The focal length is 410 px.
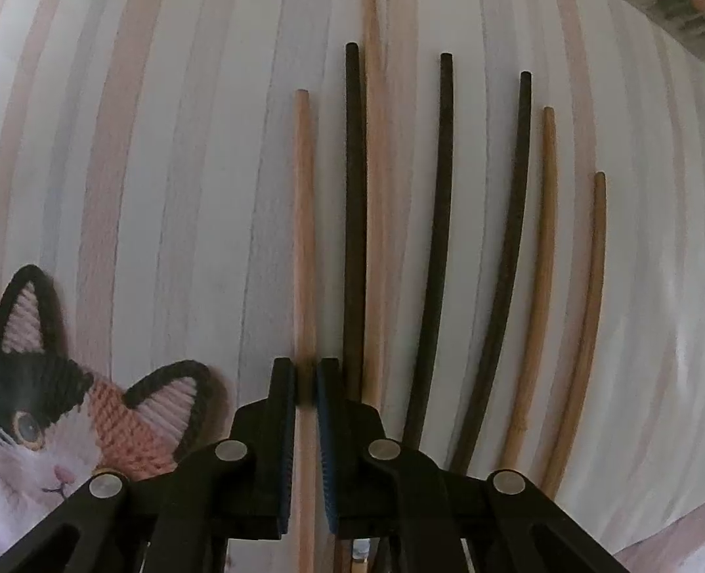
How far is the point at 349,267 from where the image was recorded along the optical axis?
0.13m

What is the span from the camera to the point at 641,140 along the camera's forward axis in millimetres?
162

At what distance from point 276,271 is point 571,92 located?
0.500 ft

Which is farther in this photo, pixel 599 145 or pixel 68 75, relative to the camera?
pixel 599 145

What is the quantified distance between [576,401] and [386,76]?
15.9cm

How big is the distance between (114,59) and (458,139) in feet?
0.45

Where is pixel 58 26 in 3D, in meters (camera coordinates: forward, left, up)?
(0.109, 0.119, 0.108)

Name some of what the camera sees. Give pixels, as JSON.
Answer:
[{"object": "knitted cat-face mat", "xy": [55, 412]}]

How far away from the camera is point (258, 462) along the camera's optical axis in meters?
0.08

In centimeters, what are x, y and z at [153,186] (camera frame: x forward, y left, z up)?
(12.6, 6.9, 3.5)

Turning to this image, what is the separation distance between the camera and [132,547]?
0.06 metres

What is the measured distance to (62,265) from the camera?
0.397ft

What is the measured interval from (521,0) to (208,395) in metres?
0.22

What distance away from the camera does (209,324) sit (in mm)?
133

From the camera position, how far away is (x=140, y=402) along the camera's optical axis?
5.12 inches

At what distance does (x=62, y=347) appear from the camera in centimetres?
12.3
